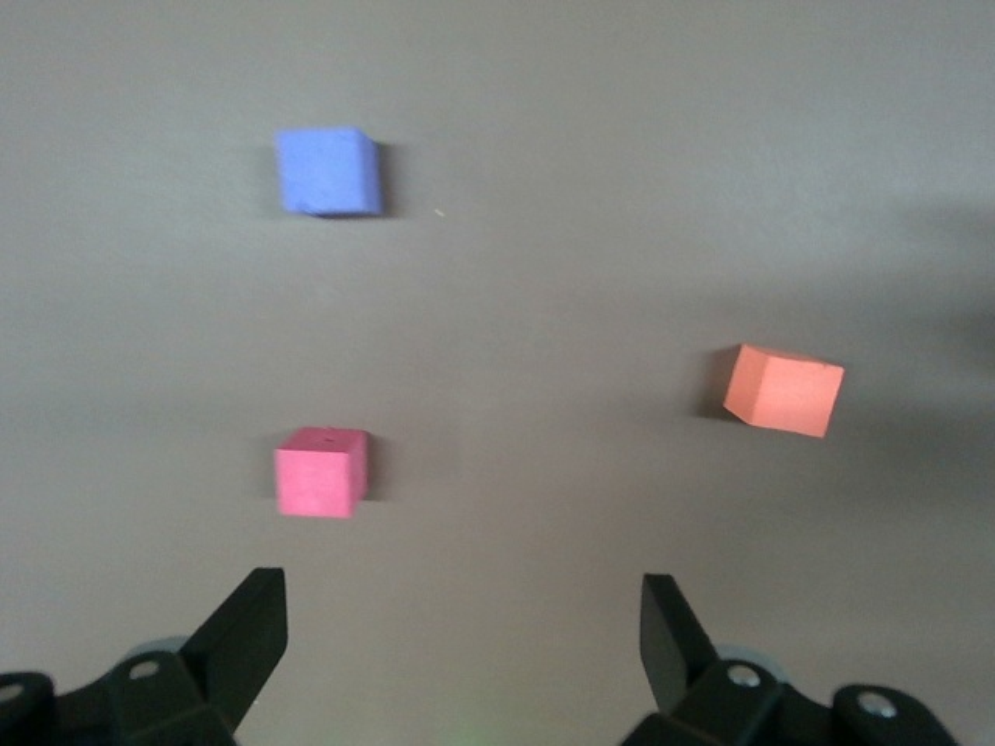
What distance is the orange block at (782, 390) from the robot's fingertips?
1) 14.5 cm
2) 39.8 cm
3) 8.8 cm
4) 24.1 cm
2

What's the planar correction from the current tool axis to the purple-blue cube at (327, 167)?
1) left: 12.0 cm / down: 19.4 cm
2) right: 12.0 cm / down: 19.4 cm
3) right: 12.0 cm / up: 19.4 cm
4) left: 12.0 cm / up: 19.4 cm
4

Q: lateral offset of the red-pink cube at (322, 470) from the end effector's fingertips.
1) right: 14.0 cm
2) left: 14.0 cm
2

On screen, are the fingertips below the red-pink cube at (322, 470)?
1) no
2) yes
2

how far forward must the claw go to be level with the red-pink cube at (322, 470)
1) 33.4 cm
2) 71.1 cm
1

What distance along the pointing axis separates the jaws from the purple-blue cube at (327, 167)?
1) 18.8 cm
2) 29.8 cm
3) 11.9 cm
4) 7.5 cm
2

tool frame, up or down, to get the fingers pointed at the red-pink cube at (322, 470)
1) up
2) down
2

